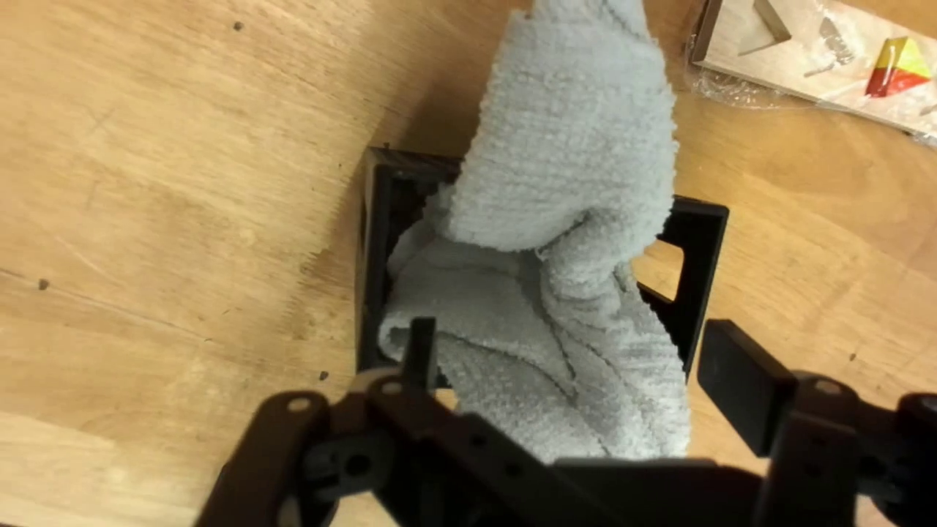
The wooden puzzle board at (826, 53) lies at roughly 323 mm from the camera.
